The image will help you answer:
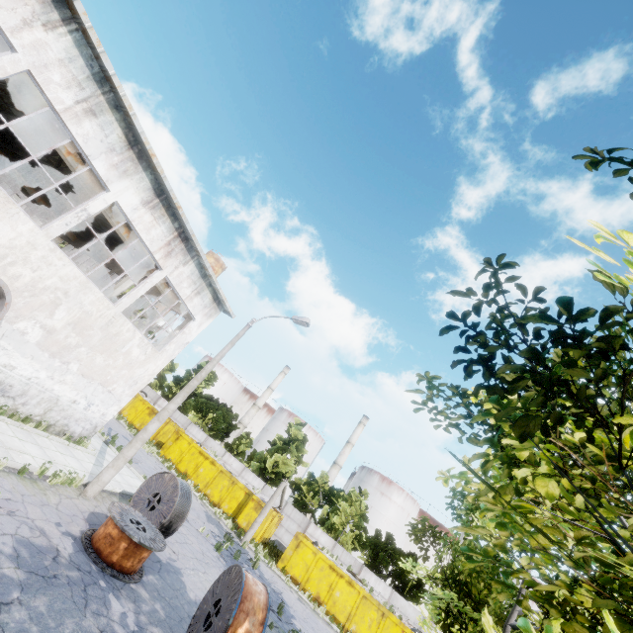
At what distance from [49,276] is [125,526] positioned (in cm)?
875

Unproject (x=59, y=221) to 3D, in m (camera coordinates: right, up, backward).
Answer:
(-8.83, 3.28, -10.88)

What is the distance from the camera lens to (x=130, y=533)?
8.44 metres

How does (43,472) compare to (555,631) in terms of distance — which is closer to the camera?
(555,631)

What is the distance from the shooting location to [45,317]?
1171 cm

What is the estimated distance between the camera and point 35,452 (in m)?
11.1

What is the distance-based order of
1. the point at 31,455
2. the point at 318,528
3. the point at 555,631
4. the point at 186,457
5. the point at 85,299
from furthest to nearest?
the point at 318,528, the point at 186,457, the point at 85,299, the point at 31,455, the point at 555,631

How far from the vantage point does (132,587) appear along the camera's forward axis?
832cm

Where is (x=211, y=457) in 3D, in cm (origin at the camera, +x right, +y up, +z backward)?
(-931, -1245, -2797)

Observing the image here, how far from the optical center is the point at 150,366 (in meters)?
16.9

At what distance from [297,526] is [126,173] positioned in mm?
32071

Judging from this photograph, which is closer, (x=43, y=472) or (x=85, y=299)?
(x=43, y=472)

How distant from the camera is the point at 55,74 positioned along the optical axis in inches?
364

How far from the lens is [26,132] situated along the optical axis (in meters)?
18.7

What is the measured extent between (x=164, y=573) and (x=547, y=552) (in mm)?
12208

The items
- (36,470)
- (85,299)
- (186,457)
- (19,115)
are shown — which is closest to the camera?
(36,470)

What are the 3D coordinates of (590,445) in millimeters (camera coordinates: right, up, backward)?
(2224, -1046, -2564)

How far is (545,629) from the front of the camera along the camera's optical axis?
281 centimetres

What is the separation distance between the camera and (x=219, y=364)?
76438 millimetres

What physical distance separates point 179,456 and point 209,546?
14.0m

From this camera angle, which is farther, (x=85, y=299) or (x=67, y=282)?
(x=85, y=299)

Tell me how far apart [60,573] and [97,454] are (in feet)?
35.1

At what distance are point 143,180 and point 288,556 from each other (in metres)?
25.9
